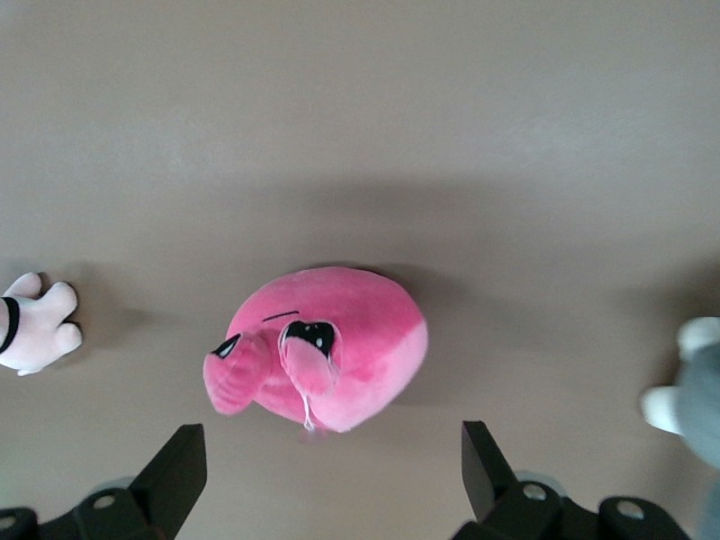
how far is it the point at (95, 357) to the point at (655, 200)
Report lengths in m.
0.681 meters.

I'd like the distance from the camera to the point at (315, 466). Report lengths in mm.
534 millimeters.

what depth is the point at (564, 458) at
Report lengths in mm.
443 millimeters.

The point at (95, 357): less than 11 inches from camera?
No.

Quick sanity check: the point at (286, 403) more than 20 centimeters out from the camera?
Yes.

